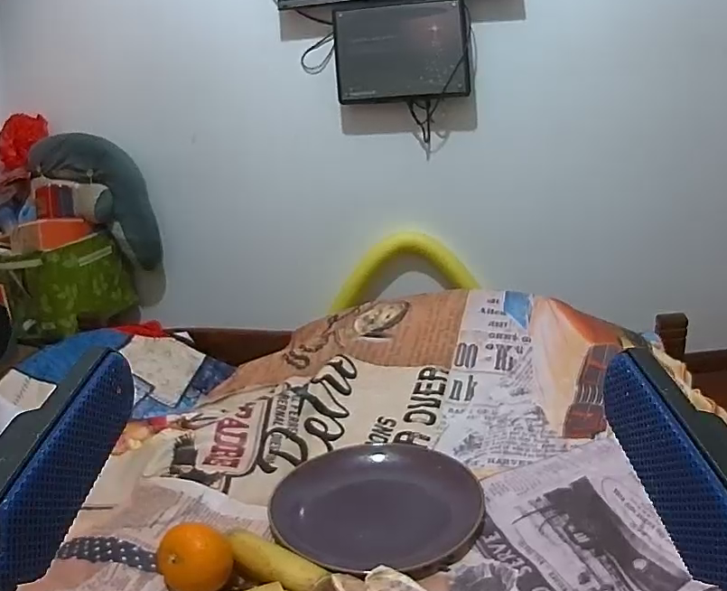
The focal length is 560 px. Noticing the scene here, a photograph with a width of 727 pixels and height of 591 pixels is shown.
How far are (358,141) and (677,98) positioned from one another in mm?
1021

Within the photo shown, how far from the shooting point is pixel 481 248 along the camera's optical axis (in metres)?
1.720

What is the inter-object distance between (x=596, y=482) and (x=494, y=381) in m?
0.265

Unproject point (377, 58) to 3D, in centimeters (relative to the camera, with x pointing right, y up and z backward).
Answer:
(3.9, 68.2, -151.7)

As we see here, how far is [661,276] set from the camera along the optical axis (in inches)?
64.37

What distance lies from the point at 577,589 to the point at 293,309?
63.32 inches

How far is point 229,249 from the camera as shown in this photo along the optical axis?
1.898 meters

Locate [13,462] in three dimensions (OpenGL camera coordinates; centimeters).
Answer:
(-5.6, -3.0, -7.6)

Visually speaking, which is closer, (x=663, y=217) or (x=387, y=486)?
(x=387, y=486)

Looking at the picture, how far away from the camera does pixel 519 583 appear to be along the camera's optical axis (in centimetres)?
39.2

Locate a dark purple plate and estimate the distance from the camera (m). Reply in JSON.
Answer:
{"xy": [379, 509], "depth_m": 0.505}

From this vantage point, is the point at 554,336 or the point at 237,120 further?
the point at 237,120

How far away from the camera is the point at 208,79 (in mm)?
1719

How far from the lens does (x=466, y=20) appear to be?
1.436 m

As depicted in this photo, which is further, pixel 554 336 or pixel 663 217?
pixel 663 217

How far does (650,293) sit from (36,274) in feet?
6.471

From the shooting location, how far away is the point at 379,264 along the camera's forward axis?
5.795ft

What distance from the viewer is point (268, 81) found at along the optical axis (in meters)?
1.683
